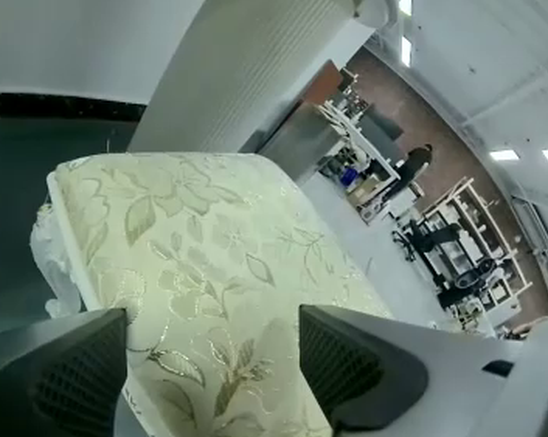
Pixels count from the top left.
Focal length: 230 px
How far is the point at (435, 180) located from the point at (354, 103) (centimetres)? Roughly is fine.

330 centimetres

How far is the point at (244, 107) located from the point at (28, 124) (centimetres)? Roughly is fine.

64 centimetres

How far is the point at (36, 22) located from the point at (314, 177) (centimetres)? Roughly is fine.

291 centimetres

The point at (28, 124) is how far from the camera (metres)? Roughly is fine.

0.41 metres

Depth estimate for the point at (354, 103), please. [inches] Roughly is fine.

127 inches

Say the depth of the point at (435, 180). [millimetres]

5139 millimetres

